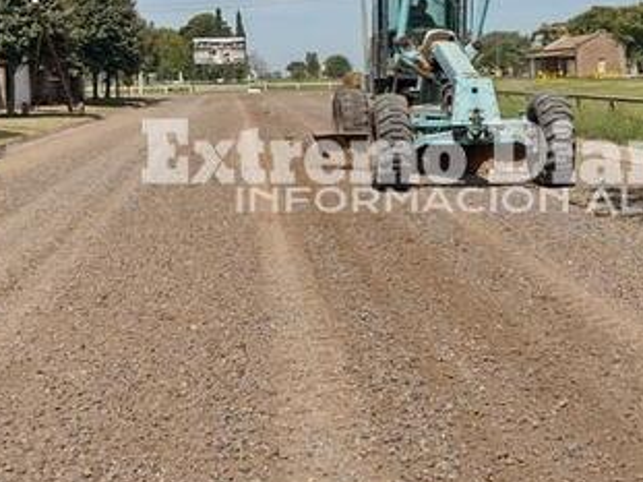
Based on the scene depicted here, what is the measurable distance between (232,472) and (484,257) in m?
4.67

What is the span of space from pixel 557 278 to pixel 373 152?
19.4ft

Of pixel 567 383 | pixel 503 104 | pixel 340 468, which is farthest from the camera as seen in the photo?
pixel 503 104

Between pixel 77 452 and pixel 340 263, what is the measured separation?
4141mm

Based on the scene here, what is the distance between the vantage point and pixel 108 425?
16.3ft

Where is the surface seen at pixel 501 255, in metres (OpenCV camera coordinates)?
(1.65, 0.13, 8.59)

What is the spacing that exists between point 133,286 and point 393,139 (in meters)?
5.66

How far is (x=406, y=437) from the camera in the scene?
4593 millimetres

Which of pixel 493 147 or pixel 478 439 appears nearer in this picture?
pixel 478 439

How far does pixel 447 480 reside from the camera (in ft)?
13.5

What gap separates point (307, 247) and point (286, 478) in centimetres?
517

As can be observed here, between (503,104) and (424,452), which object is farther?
(503,104)

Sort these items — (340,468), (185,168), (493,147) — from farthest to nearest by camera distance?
(185,168) → (493,147) → (340,468)

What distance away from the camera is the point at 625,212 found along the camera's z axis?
10938mm

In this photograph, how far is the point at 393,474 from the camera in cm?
421

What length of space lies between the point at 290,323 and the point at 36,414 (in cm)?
194

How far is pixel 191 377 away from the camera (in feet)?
18.4

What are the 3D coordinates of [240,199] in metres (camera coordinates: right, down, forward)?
(-1.04, -0.56, 12.79)

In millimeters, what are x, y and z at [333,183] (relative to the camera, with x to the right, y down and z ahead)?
(207, -880, 14337)

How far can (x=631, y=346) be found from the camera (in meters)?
5.75

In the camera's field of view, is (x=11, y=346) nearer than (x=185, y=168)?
Yes

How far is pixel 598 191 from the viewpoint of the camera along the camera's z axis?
12.8m

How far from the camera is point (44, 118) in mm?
38453
